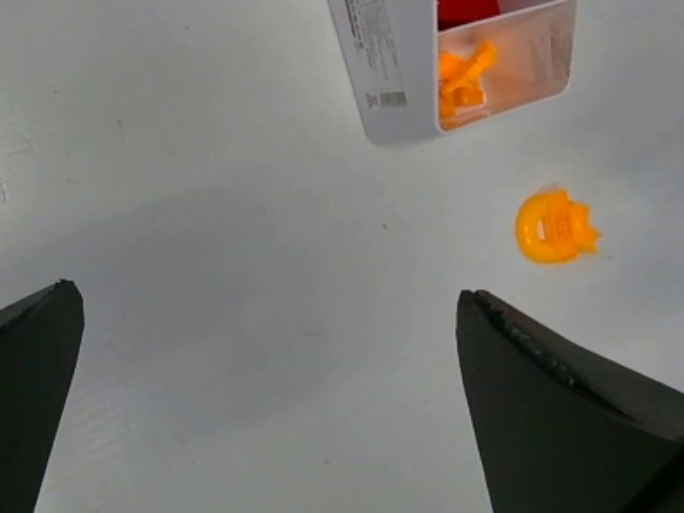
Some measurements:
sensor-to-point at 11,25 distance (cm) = 31.2
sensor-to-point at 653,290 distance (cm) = 51.7
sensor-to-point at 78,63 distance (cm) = 32.7
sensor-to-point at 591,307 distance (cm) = 48.9
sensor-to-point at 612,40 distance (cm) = 48.6
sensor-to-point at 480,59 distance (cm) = 39.8
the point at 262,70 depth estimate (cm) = 37.1
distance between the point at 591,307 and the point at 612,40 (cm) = 19.0
